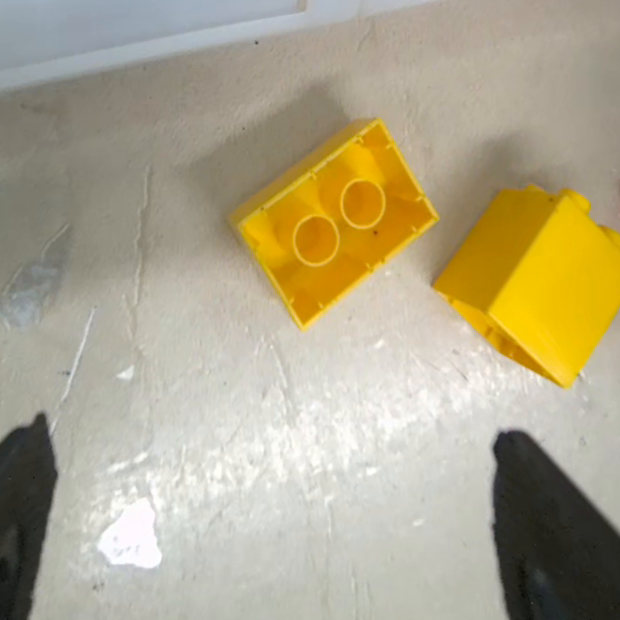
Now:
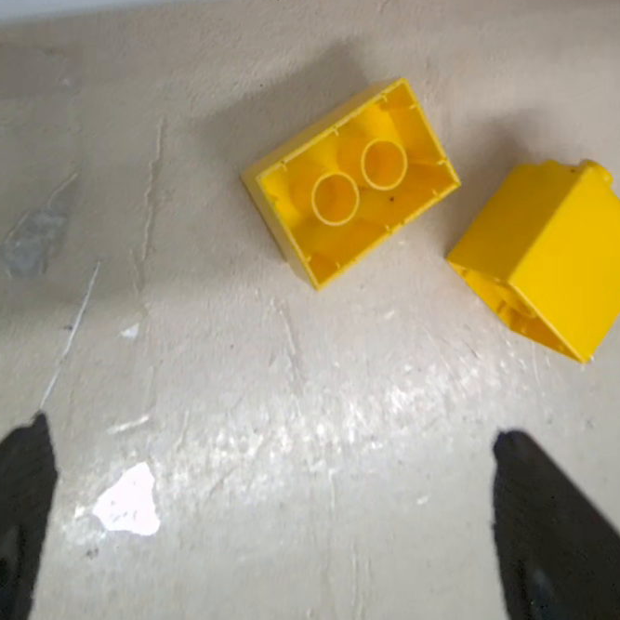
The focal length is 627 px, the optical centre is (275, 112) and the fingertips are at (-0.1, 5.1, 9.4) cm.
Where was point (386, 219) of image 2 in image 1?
[368, 256]
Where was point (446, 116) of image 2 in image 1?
[427, 148]
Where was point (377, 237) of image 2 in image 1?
[359, 275]
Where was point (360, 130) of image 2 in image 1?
[340, 170]
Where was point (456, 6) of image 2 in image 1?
[434, 39]
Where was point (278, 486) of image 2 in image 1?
[275, 515]
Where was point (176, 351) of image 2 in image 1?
[170, 390]
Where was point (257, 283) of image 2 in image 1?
[248, 321]
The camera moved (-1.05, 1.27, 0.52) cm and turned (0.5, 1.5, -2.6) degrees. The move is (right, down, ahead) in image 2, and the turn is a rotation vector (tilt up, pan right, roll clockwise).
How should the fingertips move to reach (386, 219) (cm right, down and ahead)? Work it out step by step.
Same point in image 1: (368, 256)
Lens distortion: small
Without the rotation = (368, 256) rotated by (-0.5, -1.5, 2.6) degrees = (345, 265)
Parallax in y = 265 - 219 = 46 px
Pixels from centre = 265 - 112 = 153 px
Depth = (focal length × move down - pixels from centre × move ahead) / parallax = (627 × 1.27 - 153 × 0.52) / 46 = (796.29 - 79.56) / 46 = 716.73 / 46 = 15.6 cm
Right of the camera ≈ 2.8 cm
Down from the camera ≈ 2.5 cm
From the fingertips = (right, down, depth) - fingertips = (2.8, 2.5, 15.6) - (-0.1, 5.1, 9.4) = (2.9, -2.6, 6.2) cm
Between the fingers? no
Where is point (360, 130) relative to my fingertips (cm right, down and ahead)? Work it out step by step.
Same point in image 1: (340, 170)
Lens distortion: small
Without the rotation = (340, 170) rotated by (-0.5, -1.5, 2.6) degrees = (321, 178)
Parallax in y = 178 - 130 = 48 px
Pixels from centre = 178 - 112 = 66 px
Depth = (focal length × move down - pixels from centre × move ahead) / parallax = (627 × 1.27 - 66 × 0.52) / 48 = (796.29 - 34.32) / 48 = 761.97 / 48 = 15.9 cm
Right of the camera = (x - centre x) × depth / focal length = (360 - 275) × 15.9 / 627 = 2.2 cm
Down from the camera = (y - centre y) × depth / focal length = (130 - 112) × 15.9 / 627 = 0.5 cm
From the fingertips = (right, down, depth) - fingertips = (2.2, 0.5, 15.9) - (-0.1, 5.1, 9.4) = (2.3, -4.6, 6.5) cm
Between the fingers? no
